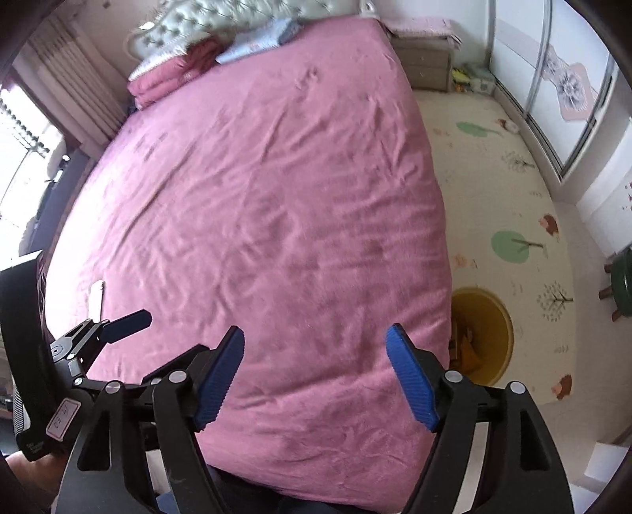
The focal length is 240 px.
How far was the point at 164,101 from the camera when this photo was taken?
107.6 cm

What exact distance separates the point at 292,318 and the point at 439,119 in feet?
4.681

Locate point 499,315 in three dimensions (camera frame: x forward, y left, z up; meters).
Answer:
(0.512, -0.503, -0.137)

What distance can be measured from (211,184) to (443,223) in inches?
20.64

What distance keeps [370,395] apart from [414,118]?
1.950 feet

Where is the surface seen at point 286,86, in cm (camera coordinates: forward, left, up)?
(65.0, 9.6, 60.0)

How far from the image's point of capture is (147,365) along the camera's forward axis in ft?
1.294

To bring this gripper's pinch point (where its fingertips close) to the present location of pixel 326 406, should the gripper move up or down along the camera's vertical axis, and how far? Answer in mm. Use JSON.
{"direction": "down", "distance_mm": 157}

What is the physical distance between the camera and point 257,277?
1.327 ft

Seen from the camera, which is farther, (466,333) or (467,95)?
(467,95)

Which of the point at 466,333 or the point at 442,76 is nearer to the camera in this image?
the point at 466,333

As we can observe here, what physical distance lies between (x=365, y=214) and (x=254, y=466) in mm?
449

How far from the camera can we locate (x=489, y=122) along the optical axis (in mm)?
1025

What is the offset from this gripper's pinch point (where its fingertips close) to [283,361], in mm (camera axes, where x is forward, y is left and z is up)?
(208, 47, -106)

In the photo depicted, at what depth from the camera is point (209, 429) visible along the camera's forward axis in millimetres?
311

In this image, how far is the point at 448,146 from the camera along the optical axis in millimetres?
1025

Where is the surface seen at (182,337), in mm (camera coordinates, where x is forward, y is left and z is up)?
(397, 252, -137)

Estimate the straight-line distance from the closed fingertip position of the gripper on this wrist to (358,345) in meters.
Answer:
0.222

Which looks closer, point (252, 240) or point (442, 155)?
point (252, 240)

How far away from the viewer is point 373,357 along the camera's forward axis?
1.047 feet

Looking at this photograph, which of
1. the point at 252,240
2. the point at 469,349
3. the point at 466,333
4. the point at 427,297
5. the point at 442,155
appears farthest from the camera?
the point at 442,155

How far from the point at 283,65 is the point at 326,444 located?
3.905 feet

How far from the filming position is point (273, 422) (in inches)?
11.66

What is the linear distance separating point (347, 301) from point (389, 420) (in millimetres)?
185

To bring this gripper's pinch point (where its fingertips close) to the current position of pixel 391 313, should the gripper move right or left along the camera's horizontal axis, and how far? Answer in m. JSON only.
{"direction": "right", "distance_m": 0.110}

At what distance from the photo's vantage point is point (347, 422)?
27.9 centimetres

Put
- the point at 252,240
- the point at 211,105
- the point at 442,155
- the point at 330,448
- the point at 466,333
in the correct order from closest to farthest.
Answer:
the point at 330,448 → the point at 252,240 → the point at 466,333 → the point at 211,105 → the point at 442,155
